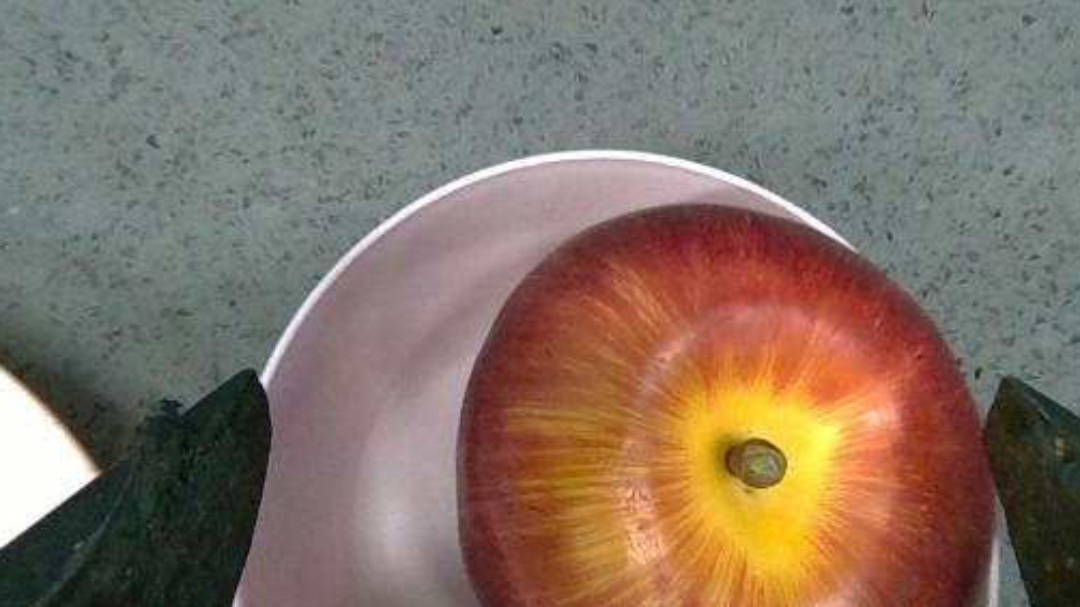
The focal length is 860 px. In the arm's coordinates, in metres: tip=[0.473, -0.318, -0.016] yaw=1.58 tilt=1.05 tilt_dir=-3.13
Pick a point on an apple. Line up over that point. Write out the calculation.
Apple: pixel (726, 483)
Going straight down, the gripper lands at: (623, 417)
Error right in the image ≈ 0.013 m
Error up in the image ≈ -0.007 m
Image right, in the arm's axes = (cos(yaw), sin(yaw)) = (cos(1.58), sin(1.58)) = (-0.009, 1.000)
Image up, in the arm's axes = (-sin(yaw), cos(yaw)) = (-1.000, -0.009)
Move = error right × image right + error up × image up = 0.013 × (-0.009, 1.000) + (-0.007) × (-1.000, -0.009) = (0.007, 0.013) m
Target = tip + move = (0.473, -0.318) + (0.007, 0.013) = (0.480, -0.305) m
Distance to move = √(0.007² + 0.013²) = 0.015 m
Already lined up (within 0.02 m)? 0.015 < 0.02, so yes
